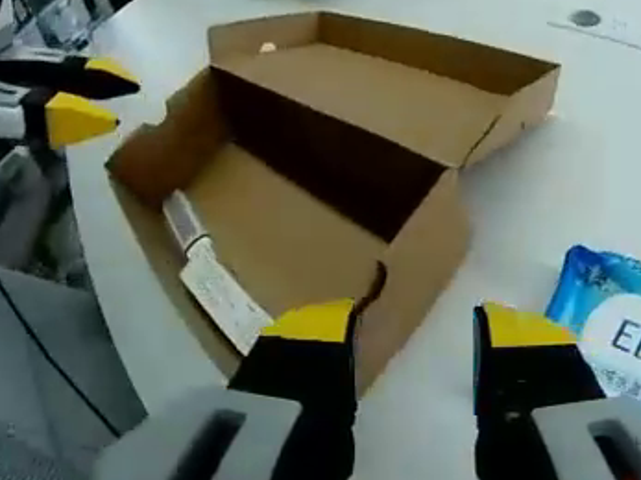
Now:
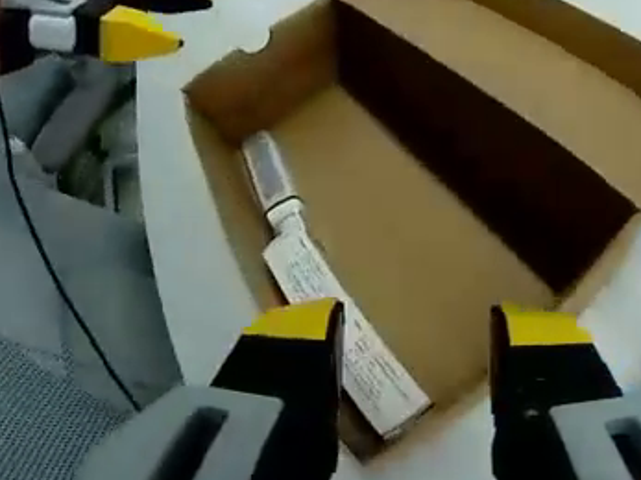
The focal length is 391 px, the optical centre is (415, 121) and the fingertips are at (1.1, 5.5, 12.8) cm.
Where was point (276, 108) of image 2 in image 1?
[183, 169]
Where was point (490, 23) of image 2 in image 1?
[351, 61]
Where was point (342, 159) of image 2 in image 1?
[241, 200]
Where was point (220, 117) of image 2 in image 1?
[140, 184]
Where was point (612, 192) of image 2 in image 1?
[429, 163]
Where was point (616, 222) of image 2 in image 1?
[430, 183]
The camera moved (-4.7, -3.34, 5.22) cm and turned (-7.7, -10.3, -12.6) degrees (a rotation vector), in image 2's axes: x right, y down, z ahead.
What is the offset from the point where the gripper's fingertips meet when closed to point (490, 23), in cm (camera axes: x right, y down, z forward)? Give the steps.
Match in image 1: (351, 61)
Lens distortion: too large to triangulate
Estimated depth ≈ 33.8 cm
Right of the camera ≈ 6.7 cm
Down from the camera ≈ -8.8 cm
From the fingertips = (right, down, depth) - fingertips = (6.7, -8.8, 33.8) - (1.1, 5.5, 12.8) = (5.6, -14.3, 21.0) cm
Is that point where the fingertips would close? no
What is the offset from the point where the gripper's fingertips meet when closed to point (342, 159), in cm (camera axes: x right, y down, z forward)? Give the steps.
Match in image 1: (241, 200)
Lens distortion: too large to triangulate
Estimated depth ≈ 30.7 cm
Right of the camera = (x - centre x) · depth / focal length = (342 - 415) · 30.7 / 391 = -5.7 cm
Down from the camera = (y - centre y) · depth / focal length = (159 - 121) · 30.7 / 391 = 3.0 cm
From the fingertips = (right, down, depth) - fingertips = (-5.7, 3.0, 30.7) - (1.1, 5.5, 12.8) = (-6.8, -2.5, 17.9) cm
Is that point where the fingertips would close? no
